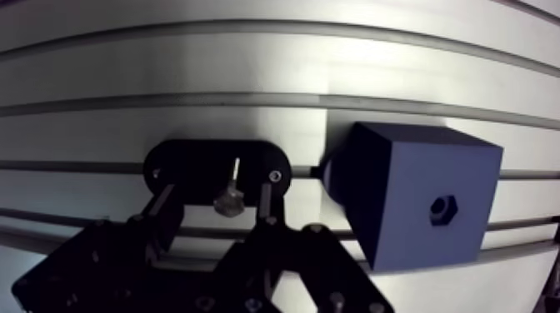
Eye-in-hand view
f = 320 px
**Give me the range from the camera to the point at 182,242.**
24 cm.

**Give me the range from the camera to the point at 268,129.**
22 cm.

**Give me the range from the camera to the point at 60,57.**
20 cm.

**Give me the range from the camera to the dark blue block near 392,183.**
15 cm.

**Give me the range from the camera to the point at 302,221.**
24 cm.

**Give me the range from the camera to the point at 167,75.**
20 cm.

